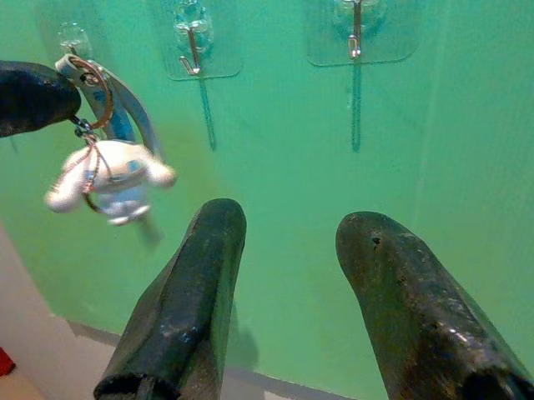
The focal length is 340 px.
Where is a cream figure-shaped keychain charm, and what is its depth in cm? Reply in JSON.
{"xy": [113, 168], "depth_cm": 14.7}
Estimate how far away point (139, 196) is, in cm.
16.1
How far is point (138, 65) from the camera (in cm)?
19.9
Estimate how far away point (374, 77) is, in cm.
16.5
